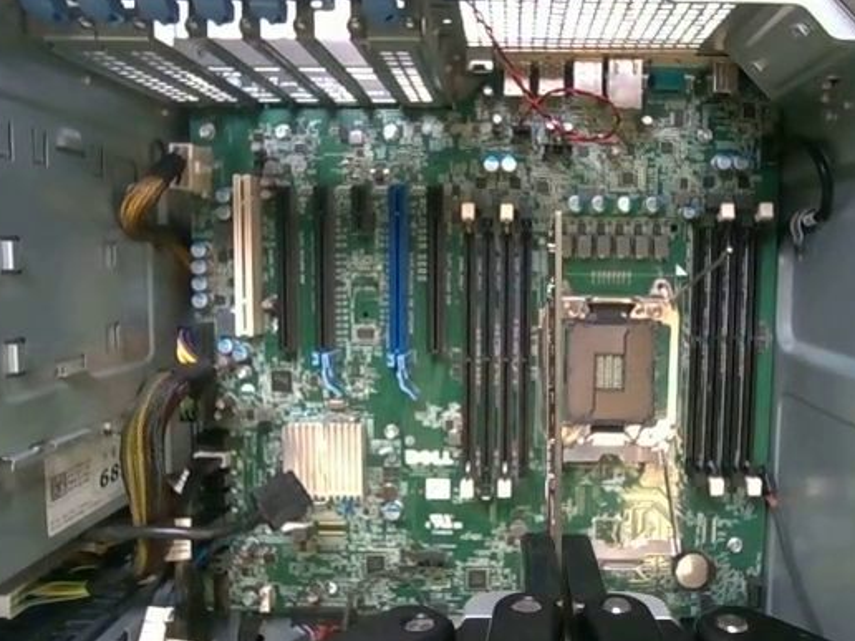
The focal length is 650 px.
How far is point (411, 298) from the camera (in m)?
0.36
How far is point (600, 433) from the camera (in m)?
0.36
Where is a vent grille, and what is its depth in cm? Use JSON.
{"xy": [532, 15], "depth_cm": 27.5}
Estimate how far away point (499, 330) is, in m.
0.36
